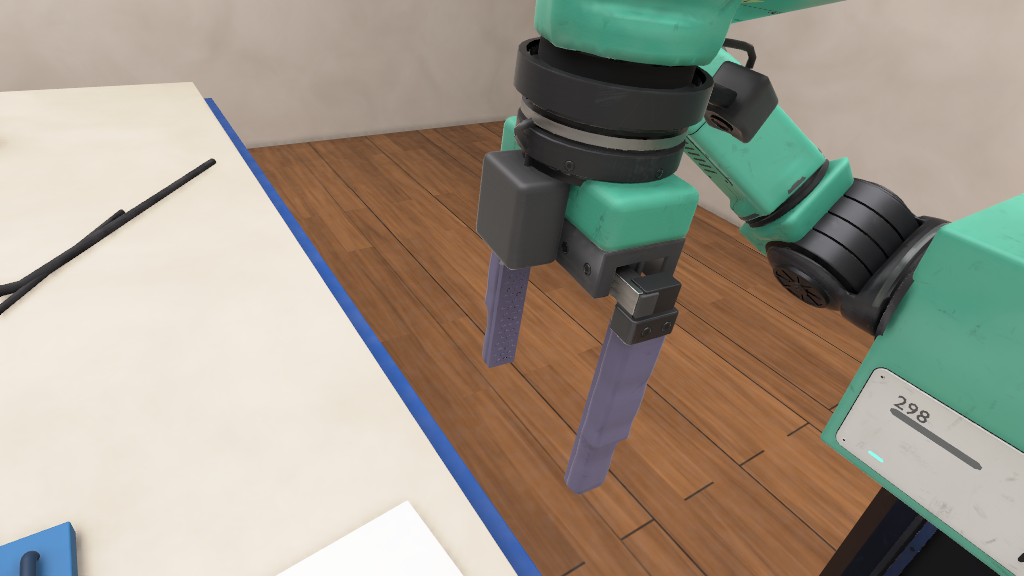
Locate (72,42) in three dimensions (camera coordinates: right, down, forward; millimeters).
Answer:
(-2026, -1132, 2649)

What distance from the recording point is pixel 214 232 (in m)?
1.103

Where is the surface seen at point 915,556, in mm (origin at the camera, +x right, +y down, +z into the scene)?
(447, 297, 636)

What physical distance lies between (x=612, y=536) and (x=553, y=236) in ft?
4.722

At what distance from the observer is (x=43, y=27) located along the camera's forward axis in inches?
101.09

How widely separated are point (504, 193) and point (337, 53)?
3526mm

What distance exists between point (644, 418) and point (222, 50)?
2.796 m

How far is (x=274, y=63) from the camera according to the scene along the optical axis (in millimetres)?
3162

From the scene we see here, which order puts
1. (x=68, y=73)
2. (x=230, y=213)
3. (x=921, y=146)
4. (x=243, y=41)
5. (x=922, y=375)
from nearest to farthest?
(x=922, y=375)
(x=230, y=213)
(x=921, y=146)
(x=68, y=73)
(x=243, y=41)

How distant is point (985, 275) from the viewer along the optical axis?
1.204 ft

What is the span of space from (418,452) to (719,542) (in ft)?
3.640

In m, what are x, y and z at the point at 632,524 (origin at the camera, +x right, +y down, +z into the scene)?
(0.316, 0.621, 1.508)

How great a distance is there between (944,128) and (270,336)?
252.2cm

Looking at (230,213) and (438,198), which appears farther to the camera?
(438,198)

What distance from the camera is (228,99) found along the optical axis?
3.127 meters

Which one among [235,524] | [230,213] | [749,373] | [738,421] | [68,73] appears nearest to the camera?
[235,524]

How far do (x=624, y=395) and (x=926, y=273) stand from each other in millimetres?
296

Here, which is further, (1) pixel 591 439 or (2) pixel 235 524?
(2) pixel 235 524

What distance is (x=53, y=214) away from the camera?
3.610ft

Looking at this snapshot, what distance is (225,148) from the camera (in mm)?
1441

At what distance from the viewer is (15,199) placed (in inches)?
44.61

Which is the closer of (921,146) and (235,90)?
(921,146)

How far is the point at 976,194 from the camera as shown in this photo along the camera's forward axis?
2.171 metres
